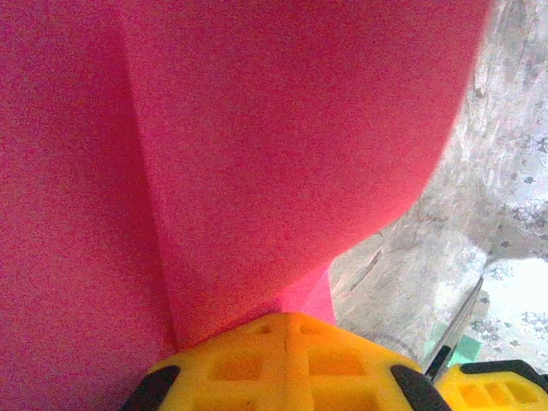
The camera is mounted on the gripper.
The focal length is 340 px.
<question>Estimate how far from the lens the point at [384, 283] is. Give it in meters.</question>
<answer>Approx. 0.16 m.</answer>
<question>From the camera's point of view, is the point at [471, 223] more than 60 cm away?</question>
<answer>Nope.</answer>
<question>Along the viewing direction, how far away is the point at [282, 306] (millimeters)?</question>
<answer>Approx. 92 mm.</answer>
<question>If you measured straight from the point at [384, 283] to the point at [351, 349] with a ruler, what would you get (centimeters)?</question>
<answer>Approx. 10 cm.</answer>
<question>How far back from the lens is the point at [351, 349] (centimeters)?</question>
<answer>Approx. 7 cm.</answer>
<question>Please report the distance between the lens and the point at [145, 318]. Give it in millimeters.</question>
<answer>Approx. 59 mm.</answer>
